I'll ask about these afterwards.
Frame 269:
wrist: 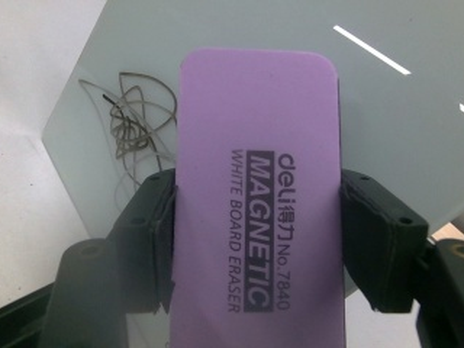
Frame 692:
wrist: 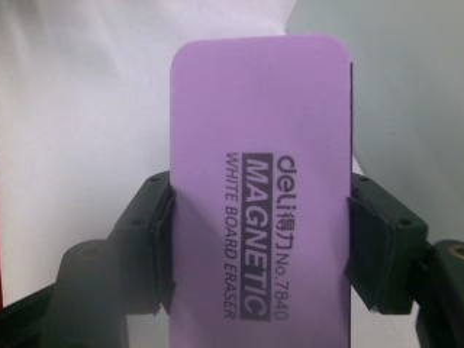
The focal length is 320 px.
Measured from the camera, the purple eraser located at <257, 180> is 3.0 inches away.
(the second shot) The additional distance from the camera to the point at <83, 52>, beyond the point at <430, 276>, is 6.4 inches.
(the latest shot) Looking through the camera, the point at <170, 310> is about 3.1 inches away.
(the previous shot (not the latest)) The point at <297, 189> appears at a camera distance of 3.1 inches.
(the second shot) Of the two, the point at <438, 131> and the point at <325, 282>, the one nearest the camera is the point at <325, 282>.
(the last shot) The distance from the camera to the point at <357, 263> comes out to 2.9 inches.
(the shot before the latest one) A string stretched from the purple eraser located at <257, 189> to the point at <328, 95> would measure 1.2 inches.
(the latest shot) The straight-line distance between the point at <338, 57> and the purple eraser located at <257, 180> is 1.4 inches.
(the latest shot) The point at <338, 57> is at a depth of 3.0 inches.
